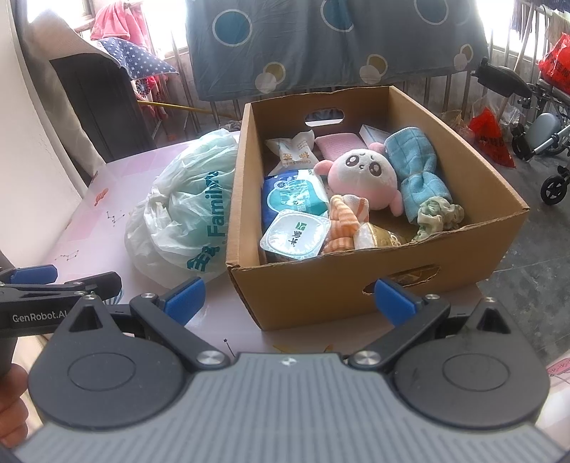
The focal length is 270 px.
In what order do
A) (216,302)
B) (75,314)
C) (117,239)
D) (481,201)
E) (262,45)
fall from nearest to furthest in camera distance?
(75,314)
(481,201)
(216,302)
(117,239)
(262,45)

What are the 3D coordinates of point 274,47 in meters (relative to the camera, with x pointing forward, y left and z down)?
(1.169, 0.085, -0.944)

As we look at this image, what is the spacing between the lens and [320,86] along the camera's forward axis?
131.0 cm

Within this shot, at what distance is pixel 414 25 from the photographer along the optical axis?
96.5cm

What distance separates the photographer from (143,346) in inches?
2.21

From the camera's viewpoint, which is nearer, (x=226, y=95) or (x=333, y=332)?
(x=333, y=332)

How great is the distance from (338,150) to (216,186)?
22.7 cm

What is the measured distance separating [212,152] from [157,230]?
15.1 centimetres

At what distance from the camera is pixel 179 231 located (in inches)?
12.74

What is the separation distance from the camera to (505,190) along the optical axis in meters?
0.215

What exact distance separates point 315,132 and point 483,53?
1.422 meters

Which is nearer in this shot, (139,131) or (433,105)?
(139,131)

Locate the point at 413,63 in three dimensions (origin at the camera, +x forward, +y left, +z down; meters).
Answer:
(1.125, -0.661, -0.882)

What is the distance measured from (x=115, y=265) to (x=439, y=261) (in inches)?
19.24

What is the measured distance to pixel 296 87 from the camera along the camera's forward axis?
1.325 meters

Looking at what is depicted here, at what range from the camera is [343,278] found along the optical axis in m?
0.222

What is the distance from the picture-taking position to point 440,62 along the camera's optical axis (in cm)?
108.0

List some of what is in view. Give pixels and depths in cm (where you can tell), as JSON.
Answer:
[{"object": "nubby blue cloth", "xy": [416, 171], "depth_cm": 34.5}, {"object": "shiny foil lid", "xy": [293, 236]}, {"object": "fuzzy pink plush toy", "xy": [362, 173], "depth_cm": 33.2}]
